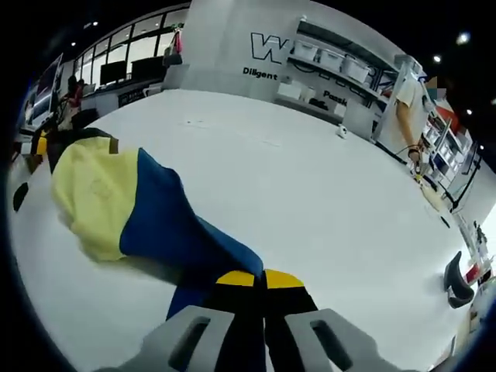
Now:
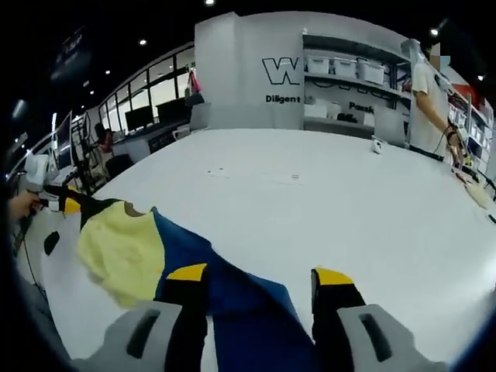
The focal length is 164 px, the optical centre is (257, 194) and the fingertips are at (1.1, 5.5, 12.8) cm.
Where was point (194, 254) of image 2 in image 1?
[169, 196]
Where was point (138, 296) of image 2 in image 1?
[105, 236]
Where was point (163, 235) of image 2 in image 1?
[142, 175]
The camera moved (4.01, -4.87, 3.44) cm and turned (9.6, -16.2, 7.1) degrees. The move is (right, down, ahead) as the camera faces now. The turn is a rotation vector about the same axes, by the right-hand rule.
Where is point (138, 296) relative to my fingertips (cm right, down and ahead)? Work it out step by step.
In image 1: (105, 236)
Lens distortion: too large to triangulate
Depth ≈ 14.0 cm
Right of the camera ≈ -15.6 cm
Down from the camera ≈ 13.4 cm
Offset = (right, down, depth) − fingertips = (-15.6, 13.4, 14.0) − (1.1, 5.5, 12.8) = (-16.7, 7.9, 1.2) cm
Would the fingertips close on that exact spot? no
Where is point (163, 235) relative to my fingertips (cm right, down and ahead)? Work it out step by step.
In image 1: (142, 175)
Lens distortion: too large to triangulate
Depth ≈ 21.7 cm
Right of the camera ≈ -14.5 cm
Down from the camera ≈ 6.4 cm
Offset = (right, down, depth) − fingertips = (-14.5, 6.4, 21.7) − (1.1, 5.5, 12.8) = (-15.6, 0.9, 8.9) cm
Would the fingertips close on that exact spot? no
